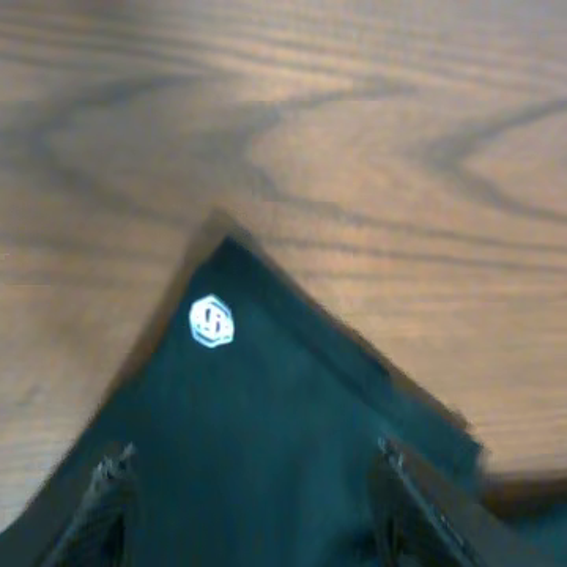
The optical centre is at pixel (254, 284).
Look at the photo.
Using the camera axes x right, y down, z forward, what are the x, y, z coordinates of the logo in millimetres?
(-17, 16, 205)
